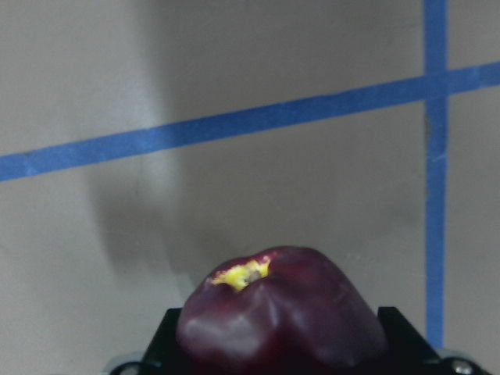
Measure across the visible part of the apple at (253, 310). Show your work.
Real span ≈ 7.9 cm
Edges: (181, 311), (370, 309)
Span in pixels = sqrt((370 - 181)^2 + (311 - 309)^2) = 189 px
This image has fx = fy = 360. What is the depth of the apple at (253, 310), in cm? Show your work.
Distance = focal length * real span / span in pixels = 360 * 7.9 / 189 = 15.0 cm
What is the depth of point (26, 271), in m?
0.16
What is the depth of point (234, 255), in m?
0.17
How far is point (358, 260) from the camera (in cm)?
17.7
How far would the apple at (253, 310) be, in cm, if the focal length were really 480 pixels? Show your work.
Distance = focal length * real span / span in pixels = 480 * 7.9 / 189 = 20.1 cm
